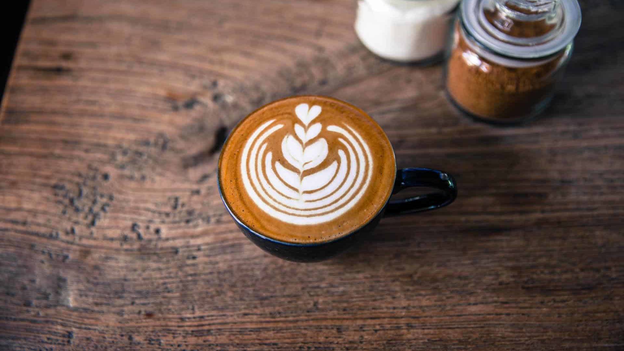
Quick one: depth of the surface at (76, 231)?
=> 41.6 cm, roughly.
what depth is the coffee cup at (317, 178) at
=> It's about 36.6 cm away.
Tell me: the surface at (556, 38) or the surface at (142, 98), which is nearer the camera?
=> The surface at (556, 38) is nearer the lens.
